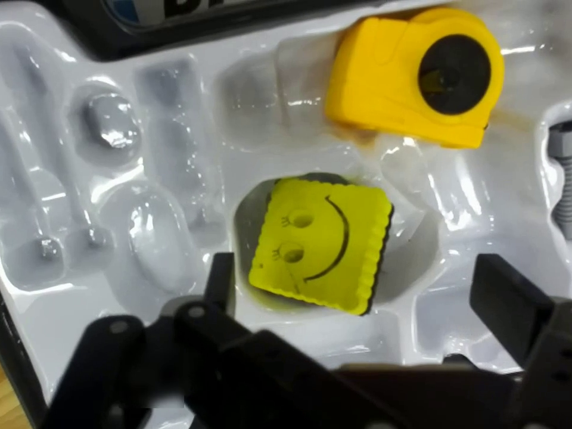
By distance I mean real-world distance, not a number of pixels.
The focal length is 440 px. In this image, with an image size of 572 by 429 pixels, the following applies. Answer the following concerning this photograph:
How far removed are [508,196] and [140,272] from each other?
171 mm

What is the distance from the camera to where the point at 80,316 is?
18.7 cm

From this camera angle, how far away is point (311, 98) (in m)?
0.199

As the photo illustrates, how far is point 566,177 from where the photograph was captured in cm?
18.7

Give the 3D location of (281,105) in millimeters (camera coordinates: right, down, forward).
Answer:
(-2, -49, 198)

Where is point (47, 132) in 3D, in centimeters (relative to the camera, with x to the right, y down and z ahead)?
(-9.0, -3.1, 16.3)

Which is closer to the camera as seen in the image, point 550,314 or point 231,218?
point 550,314

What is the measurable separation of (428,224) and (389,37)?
83 millimetres

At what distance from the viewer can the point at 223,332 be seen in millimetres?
105

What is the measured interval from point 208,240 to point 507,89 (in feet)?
0.483

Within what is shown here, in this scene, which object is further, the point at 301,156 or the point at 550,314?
the point at 301,156

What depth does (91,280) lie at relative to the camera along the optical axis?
0.604ft

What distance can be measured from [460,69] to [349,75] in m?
0.043

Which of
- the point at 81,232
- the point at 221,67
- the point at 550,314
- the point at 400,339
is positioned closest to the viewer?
the point at 550,314

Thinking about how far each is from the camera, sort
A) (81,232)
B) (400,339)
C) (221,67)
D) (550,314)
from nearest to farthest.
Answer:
(550,314) → (221,67) → (81,232) → (400,339)

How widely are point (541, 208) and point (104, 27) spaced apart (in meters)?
0.188

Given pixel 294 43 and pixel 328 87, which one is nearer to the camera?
pixel 294 43

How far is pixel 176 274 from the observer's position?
0.654 feet

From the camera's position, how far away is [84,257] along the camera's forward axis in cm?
18.3

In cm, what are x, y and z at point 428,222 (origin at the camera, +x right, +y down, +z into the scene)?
(6.4, 0.4, 20.0)

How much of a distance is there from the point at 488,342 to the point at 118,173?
7.46 inches

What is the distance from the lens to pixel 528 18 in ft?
0.623

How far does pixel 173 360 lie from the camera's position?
11.2cm
